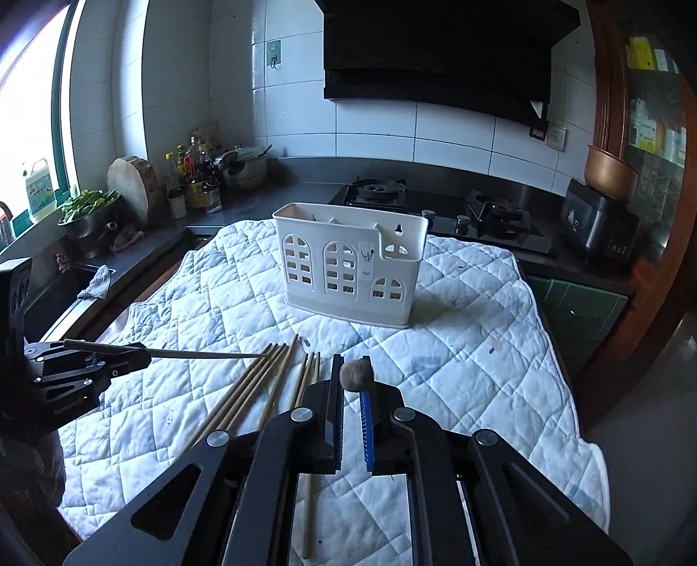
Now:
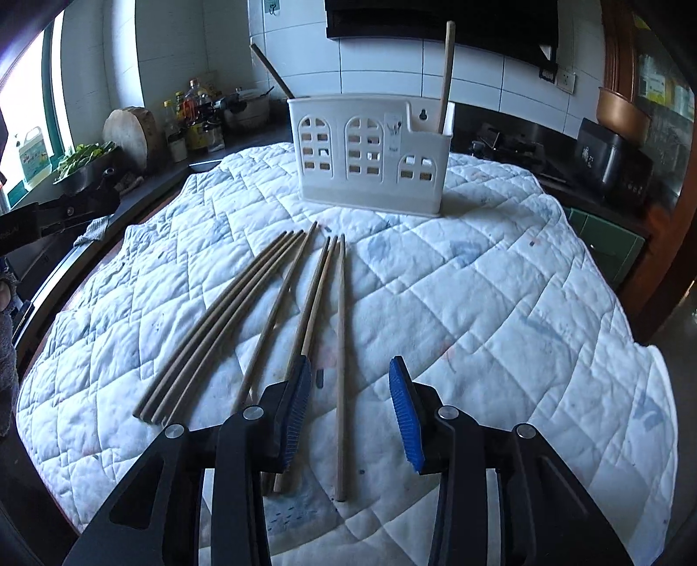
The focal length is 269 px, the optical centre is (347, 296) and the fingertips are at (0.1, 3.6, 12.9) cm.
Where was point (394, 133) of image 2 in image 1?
[367, 259]
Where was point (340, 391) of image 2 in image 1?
[308, 485]
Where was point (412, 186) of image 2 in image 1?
[383, 303]
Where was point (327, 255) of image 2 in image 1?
[305, 372]
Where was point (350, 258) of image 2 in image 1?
[323, 375]
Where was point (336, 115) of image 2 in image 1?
[316, 238]
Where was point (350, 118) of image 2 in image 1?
[328, 242]
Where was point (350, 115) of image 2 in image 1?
[328, 240]
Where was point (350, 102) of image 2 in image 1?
[329, 227]
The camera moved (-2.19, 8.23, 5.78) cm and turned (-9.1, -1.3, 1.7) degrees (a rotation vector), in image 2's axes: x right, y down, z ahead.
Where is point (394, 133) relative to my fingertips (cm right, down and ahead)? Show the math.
Same point in image 1: (367, 259)
Lens distortion: too large to triangulate
Depth ≈ 24.9 cm
Right of the camera ≈ 5.1 cm
Down from the camera ≈ -17.7 cm
From the fingertips = (right, down, depth) - fingertips = (5.1, -17.7, 24.9) - (0.1, 3.6, 12.9) = (5.0, -21.3, 12.0) cm
Would closing now pinch that exact spot? no
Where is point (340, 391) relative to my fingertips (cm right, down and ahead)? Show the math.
Same point in image 1: (308, 485)
Lens distortion: too large to triangulate
Depth ≈ 16.4 cm
Right of the camera ≈ -0.5 cm
Down from the camera ≈ 6.0 cm
From the fingertips = (right, down, depth) - fingertips = (-0.5, 6.0, 16.4) - (0.1, 3.6, 12.9) = (-0.6, 2.4, 3.5) cm
Would closing now pinch that exact spot? no
